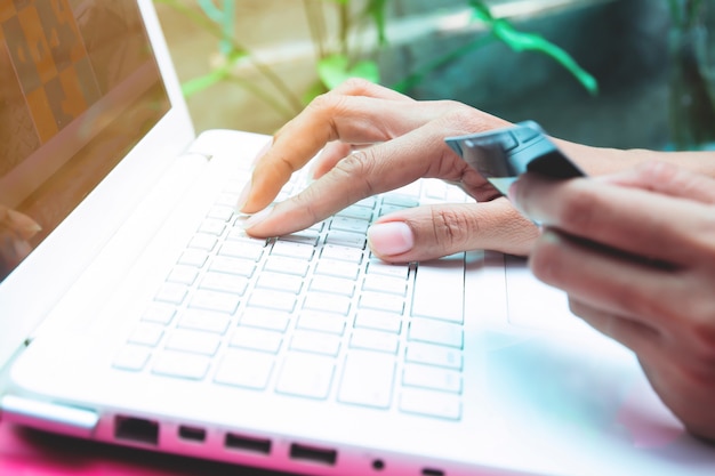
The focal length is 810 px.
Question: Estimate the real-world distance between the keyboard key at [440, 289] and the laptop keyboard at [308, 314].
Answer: 50 mm

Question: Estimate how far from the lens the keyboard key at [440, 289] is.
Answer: 284 mm

